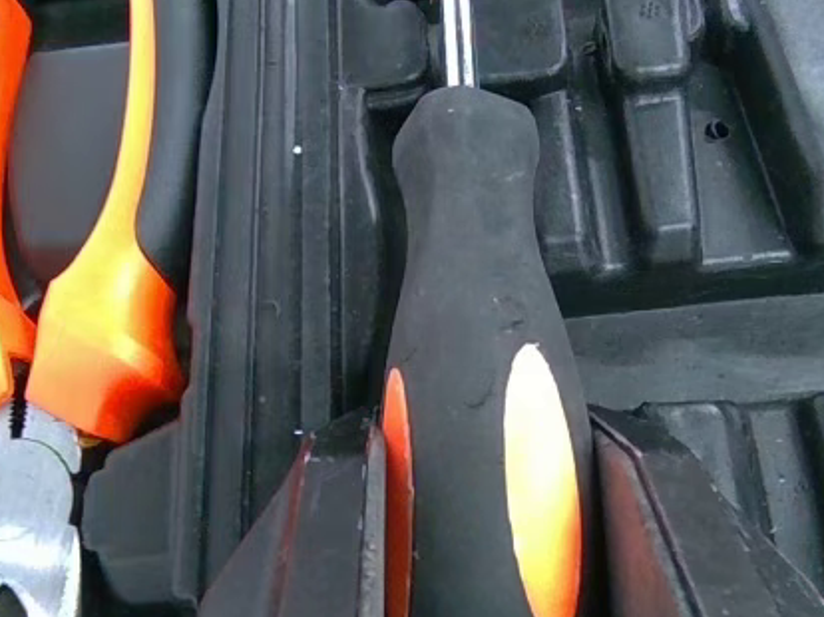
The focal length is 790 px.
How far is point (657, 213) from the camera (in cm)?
11.3
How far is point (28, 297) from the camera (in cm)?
12.3
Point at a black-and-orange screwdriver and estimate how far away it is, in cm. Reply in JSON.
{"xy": [496, 492], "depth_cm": 7.4}
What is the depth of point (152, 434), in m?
0.108
